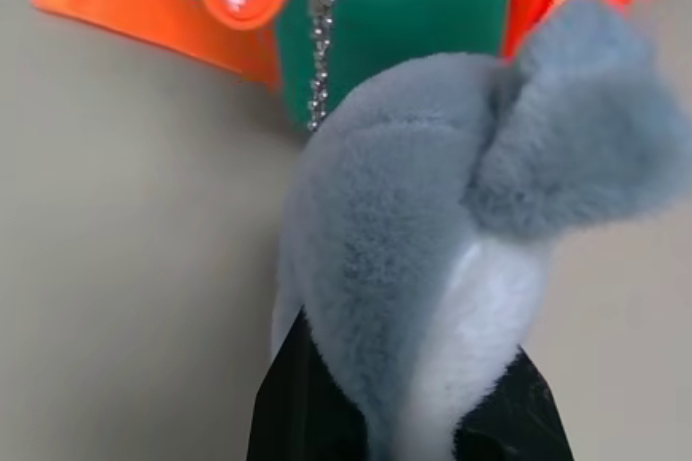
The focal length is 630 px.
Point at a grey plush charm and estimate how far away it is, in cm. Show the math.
Position in the image: (436, 191)
Edge pixels: (332, 376), (619, 15)
Apparent size = √((619 - 332)² + (376 - 15)²) = 461 px
Physical size ≈ 6.1 cm
Depth = focal length × physical size / apparent size = 630 × 6.1 / 461 = 8.3 cm
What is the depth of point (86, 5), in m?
0.220
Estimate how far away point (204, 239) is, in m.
0.196
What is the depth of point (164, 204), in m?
0.199
